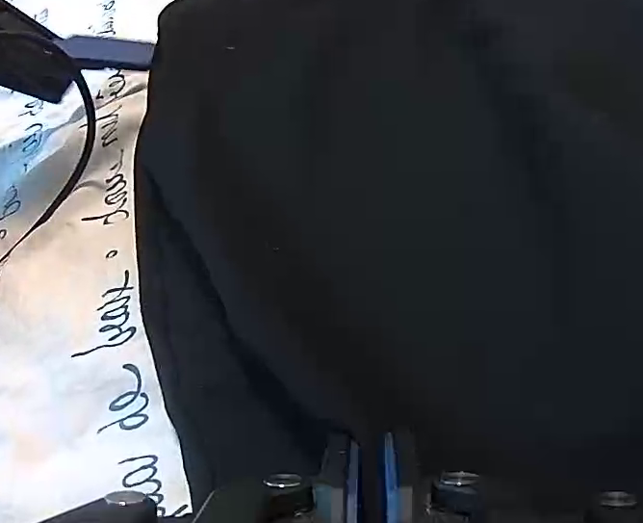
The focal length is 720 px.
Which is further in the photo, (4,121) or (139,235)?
(4,121)

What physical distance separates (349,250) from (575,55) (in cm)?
10.5

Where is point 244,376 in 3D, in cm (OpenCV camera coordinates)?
(-2.2, 3.2, 20.0)

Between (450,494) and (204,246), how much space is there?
154 mm

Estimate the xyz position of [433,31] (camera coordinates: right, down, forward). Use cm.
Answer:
(4.2, -8.9, 26.6)

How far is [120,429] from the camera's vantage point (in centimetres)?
22.3

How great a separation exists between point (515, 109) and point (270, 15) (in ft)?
0.481

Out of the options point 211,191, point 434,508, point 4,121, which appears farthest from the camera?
point 4,121

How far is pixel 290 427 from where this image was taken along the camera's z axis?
6.65 inches

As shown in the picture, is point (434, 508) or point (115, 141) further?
point (115, 141)

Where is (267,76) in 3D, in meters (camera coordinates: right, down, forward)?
(-0.023, -0.075, 0.287)

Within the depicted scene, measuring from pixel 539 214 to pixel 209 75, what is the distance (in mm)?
172

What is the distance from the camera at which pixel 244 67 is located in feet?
0.977

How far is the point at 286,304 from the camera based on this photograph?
0.684 ft

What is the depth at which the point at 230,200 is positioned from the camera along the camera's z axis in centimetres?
24.2

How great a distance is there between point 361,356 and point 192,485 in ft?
0.179

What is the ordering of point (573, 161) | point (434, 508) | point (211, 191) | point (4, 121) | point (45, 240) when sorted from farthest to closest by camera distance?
point (4, 121) > point (45, 240) > point (211, 191) > point (573, 161) > point (434, 508)

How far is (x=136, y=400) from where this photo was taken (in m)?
0.228

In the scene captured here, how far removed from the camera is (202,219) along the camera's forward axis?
242 mm

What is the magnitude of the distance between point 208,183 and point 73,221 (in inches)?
3.93

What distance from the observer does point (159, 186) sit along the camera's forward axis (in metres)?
0.276

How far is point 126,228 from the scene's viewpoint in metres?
0.293

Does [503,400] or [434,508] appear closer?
[434,508]
